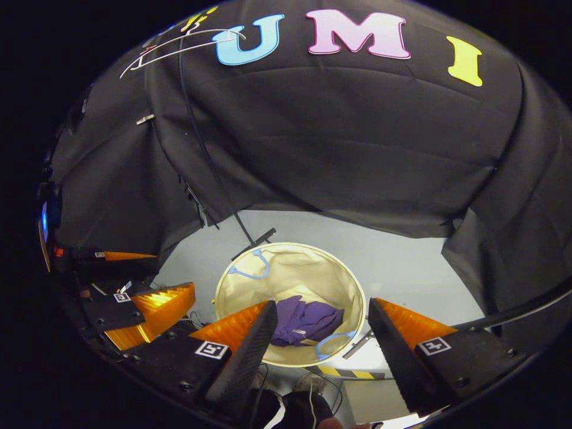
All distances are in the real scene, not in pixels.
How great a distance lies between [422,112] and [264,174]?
2.403 feet

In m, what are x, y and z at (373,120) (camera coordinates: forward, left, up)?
(0.534, -0.284, 0.377)

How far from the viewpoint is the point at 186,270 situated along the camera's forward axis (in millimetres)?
1034

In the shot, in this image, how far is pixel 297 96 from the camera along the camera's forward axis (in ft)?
1.81

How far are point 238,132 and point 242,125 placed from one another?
4.3cm

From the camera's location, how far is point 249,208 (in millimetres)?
1199

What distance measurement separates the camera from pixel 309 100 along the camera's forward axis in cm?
55.4

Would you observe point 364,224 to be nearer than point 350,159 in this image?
No

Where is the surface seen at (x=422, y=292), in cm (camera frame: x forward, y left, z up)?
(71.2, -67.6, -46.2)

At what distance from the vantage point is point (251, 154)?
0.81 meters

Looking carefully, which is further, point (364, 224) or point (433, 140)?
point (364, 224)

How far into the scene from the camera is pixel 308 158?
2.452ft

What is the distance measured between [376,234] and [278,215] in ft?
1.90

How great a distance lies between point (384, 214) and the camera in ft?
2.88

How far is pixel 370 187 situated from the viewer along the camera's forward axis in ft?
2.53

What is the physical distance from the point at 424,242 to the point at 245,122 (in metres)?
1.16

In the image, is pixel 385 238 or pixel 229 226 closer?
pixel 385 238
